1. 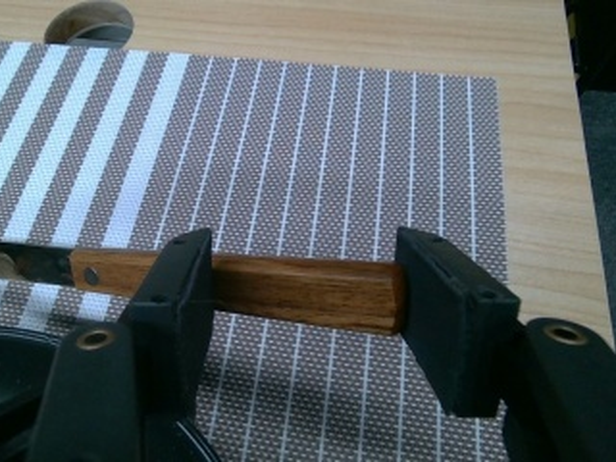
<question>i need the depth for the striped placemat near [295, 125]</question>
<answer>From the lens, the striped placemat near [295, 125] is about 19.5cm away.</answer>
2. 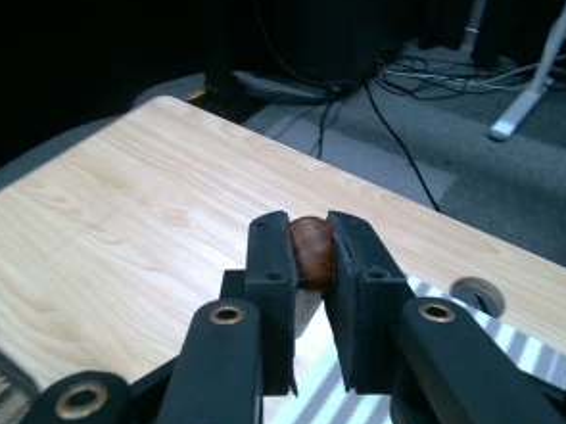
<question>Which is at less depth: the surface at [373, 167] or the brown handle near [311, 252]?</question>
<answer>Depth-wise, of the surface at [373, 167] and the brown handle near [311, 252], the nearer is the brown handle near [311, 252].</answer>
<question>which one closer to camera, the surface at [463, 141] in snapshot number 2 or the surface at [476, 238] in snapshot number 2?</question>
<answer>Measured from the camera, the closer of the surface at [463, 141] in snapshot number 2 and the surface at [476, 238] in snapshot number 2 is the surface at [476, 238] in snapshot number 2.</answer>
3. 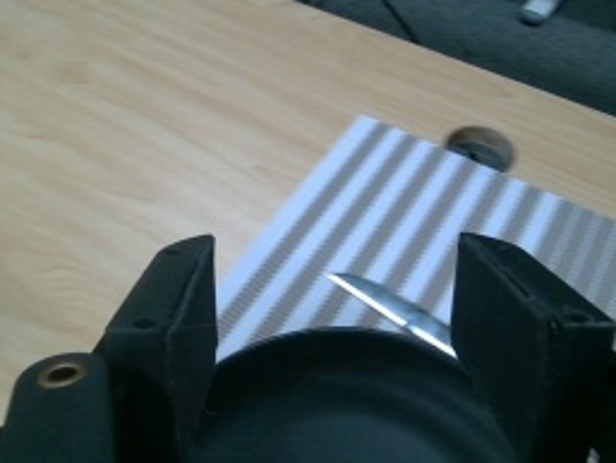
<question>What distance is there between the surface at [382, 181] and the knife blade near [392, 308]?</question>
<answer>Measured in 3D, the distance from the surface at [382, 181] to the knife blade near [392, 308] is 9.5cm.</answer>
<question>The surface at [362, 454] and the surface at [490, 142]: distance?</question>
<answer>The distance of the surface at [362, 454] from the surface at [490, 142] is about 23.6cm.</answer>
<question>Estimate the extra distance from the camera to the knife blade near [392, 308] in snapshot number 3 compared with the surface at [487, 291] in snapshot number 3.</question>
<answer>Behind the surface at [487, 291] in snapshot number 3, at a greater camera distance, sits the knife blade near [392, 308] in snapshot number 3, by 21.4cm.</answer>
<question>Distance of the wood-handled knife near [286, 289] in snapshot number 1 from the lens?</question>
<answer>From where the picture was taken, the wood-handled knife near [286, 289] in snapshot number 1 is about 9.7cm away.</answer>
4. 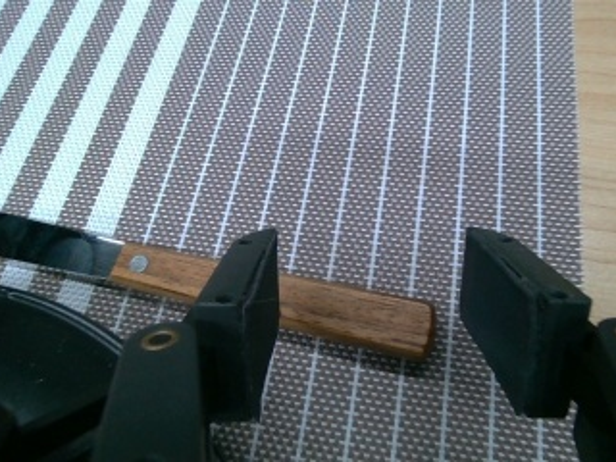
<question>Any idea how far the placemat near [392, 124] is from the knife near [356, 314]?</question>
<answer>The segment joining the placemat near [392, 124] and the knife near [356, 314] has a length of 7.2cm.</answer>
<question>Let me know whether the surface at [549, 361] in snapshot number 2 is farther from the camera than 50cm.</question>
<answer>No.</answer>
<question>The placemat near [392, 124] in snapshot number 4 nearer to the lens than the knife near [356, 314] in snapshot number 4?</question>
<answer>No.</answer>
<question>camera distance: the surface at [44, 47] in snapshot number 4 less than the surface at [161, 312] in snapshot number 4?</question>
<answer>No.</answer>
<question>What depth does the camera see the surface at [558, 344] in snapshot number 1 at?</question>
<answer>The z-distance from the camera to the surface at [558, 344] in snapshot number 1 is 6.8cm.</answer>
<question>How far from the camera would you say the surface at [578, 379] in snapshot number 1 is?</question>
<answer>As far as I can tell, the surface at [578, 379] in snapshot number 1 is 6.0cm from the camera.</answer>
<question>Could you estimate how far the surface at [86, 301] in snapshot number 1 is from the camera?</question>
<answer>The image puts the surface at [86, 301] in snapshot number 1 at a depth of 15.9cm.</answer>
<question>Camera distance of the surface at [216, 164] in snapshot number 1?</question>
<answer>The camera is separated from the surface at [216, 164] in snapshot number 1 by 18.6cm.</answer>
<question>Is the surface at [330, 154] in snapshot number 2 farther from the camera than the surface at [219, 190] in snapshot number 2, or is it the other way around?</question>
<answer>Of the surface at [330, 154] in snapshot number 2 and the surface at [219, 190] in snapshot number 2, the one with the larger depth is the surface at [330, 154] in snapshot number 2.</answer>
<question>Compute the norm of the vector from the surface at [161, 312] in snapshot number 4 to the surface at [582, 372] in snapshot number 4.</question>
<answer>Going straight from the surface at [161, 312] in snapshot number 4 to the surface at [582, 372] in snapshot number 4 covers 11.5cm.</answer>
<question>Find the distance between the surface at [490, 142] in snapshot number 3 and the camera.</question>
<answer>Measured from the camera, the surface at [490, 142] in snapshot number 3 is 37.6cm away.</answer>
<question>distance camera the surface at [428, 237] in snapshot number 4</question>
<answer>The range from the camera to the surface at [428, 237] in snapshot number 4 is 13.2cm.</answer>
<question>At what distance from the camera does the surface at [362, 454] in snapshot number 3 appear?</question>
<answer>The surface at [362, 454] in snapshot number 3 sits 25.0cm from the camera.</answer>
